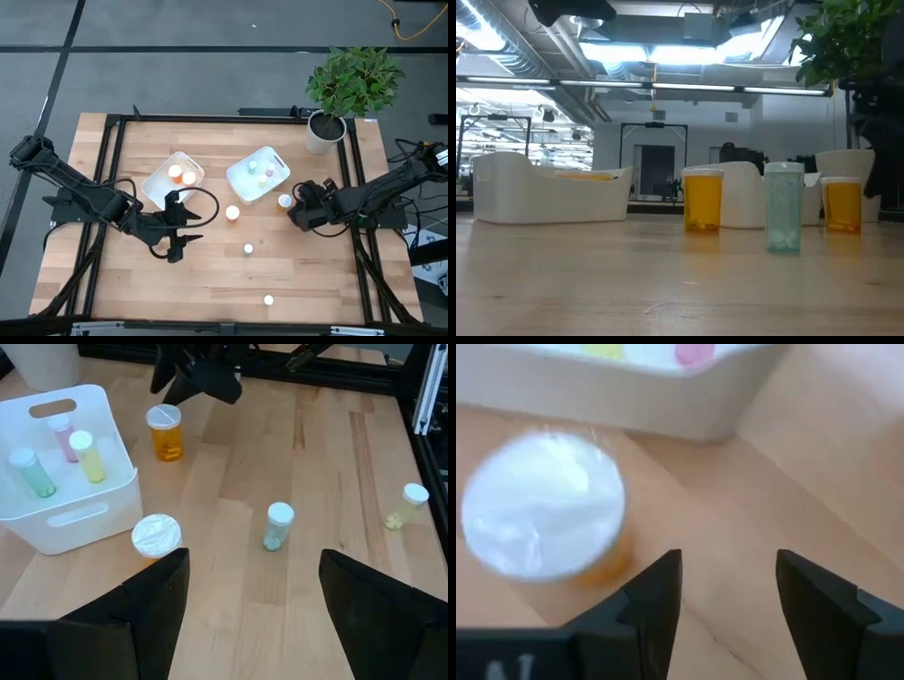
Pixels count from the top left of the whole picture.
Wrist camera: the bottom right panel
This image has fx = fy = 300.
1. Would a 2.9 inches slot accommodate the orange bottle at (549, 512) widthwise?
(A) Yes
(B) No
(A)
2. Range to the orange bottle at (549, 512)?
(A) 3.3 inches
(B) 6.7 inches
(A)
